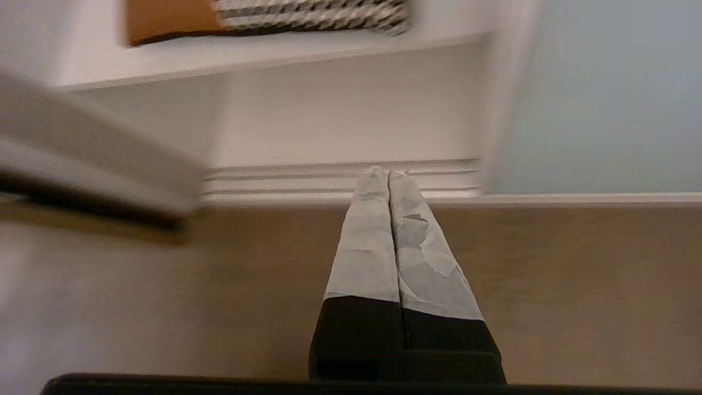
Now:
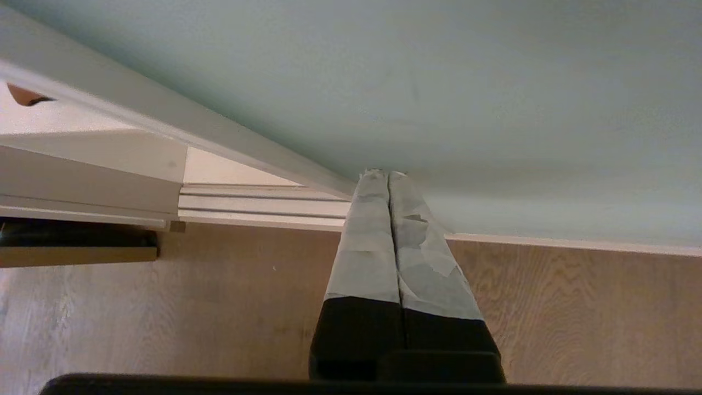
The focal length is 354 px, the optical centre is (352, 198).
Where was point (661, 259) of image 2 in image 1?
[663, 215]
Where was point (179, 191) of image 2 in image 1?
[211, 175]
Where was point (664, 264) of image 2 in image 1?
[667, 219]
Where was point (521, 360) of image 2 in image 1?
[550, 314]
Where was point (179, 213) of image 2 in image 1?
[208, 196]
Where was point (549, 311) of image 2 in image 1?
[571, 267]
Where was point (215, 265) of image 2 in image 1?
[244, 247]
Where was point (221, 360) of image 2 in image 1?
[251, 340]
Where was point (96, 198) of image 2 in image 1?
[146, 166]
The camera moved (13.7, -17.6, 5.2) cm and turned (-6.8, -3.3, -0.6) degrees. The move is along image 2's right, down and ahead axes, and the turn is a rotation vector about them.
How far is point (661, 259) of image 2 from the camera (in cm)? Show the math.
In image 1: (663, 215)
Lens distortion: small
With the camera's turn undone = (663, 215) rotated by (6.8, 3.3, 0.6) degrees = (701, 176)
Parallax in y = 176 - 259 = -83 px
Pixels from centre = 176 - 198 = -22 px
Depth = (focal length * move down - pixels from centre * move ahead) / parallax = (354 * (-17.6) - (-22) * 5.2) / (-83) = (-6230.4 - (-114.4)) / (-83) = -6116 / (-83) = 73.7 cm
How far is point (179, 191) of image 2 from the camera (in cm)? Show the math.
In image 1: (211, 175)
Lens distortion: small
With the camera's turn undone = (211, 175) rotated by (6.8, 3.3, 0.6) degrees = (233, 132)
Parallax in y = 132 - 191 = -59 px
Pixels from centre = 132 - 198 = -66 px
Depth = (focal length * move down - pixels from centre * move ahead) / parallax = (354 * (-17.6) - (-66) * 5.2) / (-59) = (-6230.4 - (-343.2)) / (-59) = -5887.2 / (-59) = 99.8 cm
